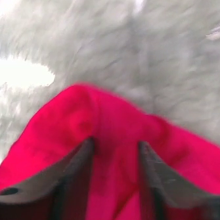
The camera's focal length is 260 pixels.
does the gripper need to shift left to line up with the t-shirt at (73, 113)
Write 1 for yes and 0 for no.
1
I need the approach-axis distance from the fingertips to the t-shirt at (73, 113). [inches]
Roughly 0.6 inches ahead of the tips.
